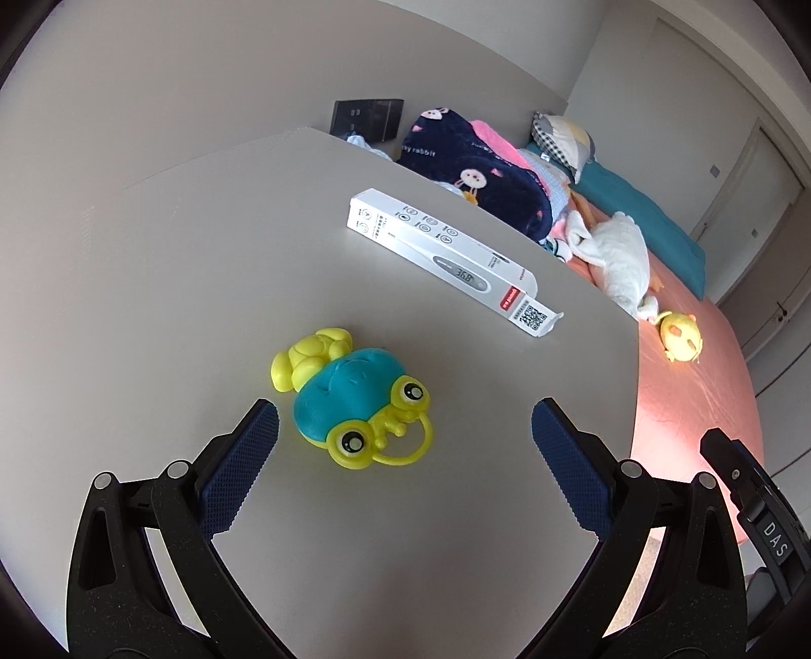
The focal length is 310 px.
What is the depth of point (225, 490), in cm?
6.7
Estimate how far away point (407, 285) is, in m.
0.207
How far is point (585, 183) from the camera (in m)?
1.376
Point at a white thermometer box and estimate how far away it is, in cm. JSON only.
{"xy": [445, 264], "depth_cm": 20.9}
